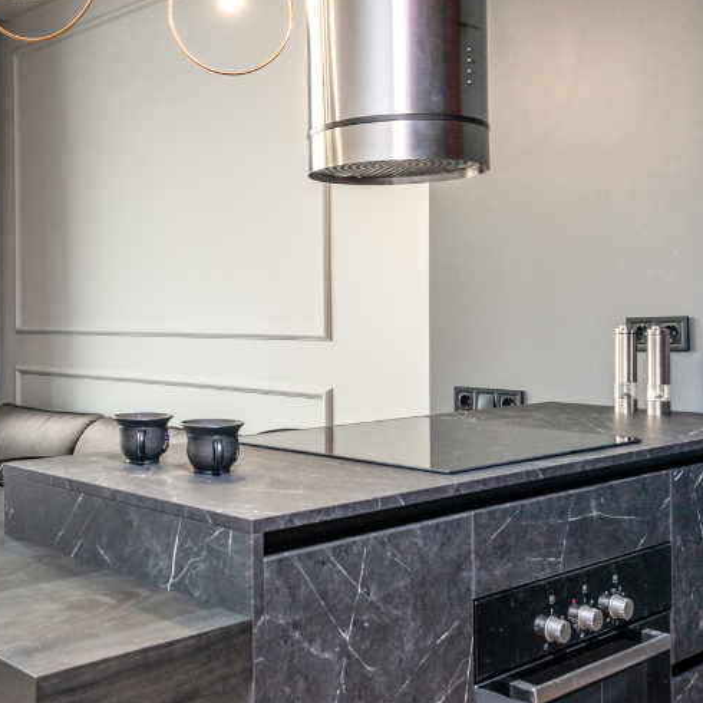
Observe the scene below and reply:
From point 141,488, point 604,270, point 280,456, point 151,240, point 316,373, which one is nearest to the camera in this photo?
point 141,488

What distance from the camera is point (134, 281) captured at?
13.1 ft

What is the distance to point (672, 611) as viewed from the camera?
5.70 ft

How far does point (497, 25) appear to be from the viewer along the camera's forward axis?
8.56 ft

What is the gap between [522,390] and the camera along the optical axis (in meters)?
2.54

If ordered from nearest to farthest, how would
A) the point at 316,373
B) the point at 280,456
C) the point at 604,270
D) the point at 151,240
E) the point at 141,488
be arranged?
the point at 141,488 < the point at 280,456 < the point at 604,270 < the point at 316,373 < the point at 151,240

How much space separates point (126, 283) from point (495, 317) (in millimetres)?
1984

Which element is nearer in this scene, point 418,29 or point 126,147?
point 418,29

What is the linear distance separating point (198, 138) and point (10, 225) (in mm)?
1519

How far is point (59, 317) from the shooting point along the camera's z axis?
14.4 feet

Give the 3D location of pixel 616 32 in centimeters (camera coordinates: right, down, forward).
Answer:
(64, -78, 236)

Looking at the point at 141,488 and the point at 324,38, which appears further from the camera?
the point at 324,38

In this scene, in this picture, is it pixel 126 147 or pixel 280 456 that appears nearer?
pixel 280 456

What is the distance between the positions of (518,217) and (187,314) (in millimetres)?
1636

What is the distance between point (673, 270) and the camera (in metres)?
2.27

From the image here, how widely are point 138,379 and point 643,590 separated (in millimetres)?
2699

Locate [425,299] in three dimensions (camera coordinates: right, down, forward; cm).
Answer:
(22, -16, 290)

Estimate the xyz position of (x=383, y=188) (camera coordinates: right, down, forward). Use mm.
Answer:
(99, -505, 2961)

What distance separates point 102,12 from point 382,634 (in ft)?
11.7

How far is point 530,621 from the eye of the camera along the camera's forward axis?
1453 mm

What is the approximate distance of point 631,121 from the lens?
2336 millimetres

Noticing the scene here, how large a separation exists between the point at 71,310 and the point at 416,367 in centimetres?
206

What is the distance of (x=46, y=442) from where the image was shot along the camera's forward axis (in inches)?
152
